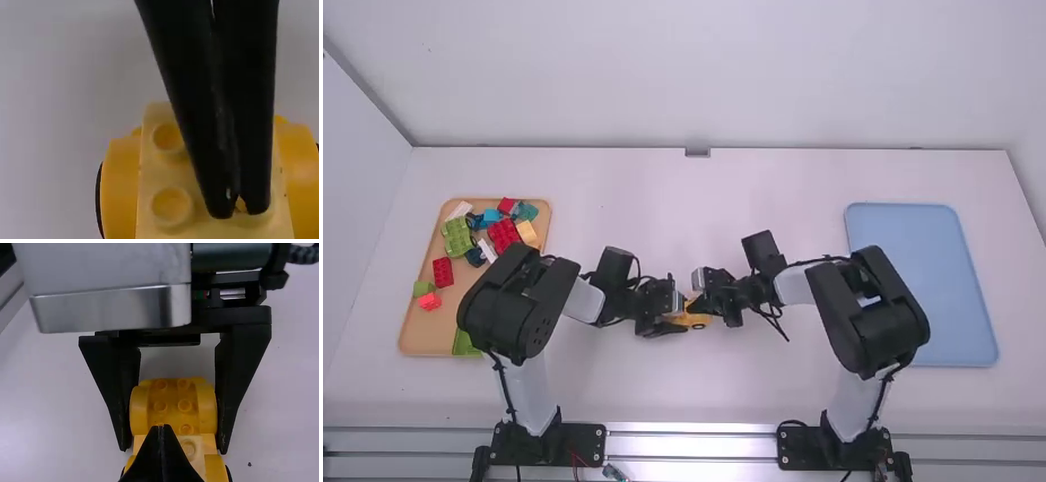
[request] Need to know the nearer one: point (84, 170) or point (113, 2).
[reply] point (84, 170)
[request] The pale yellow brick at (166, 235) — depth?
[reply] 2.8 in
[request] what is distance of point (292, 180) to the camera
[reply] 3.2 in
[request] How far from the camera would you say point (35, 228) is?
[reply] 4.8 in
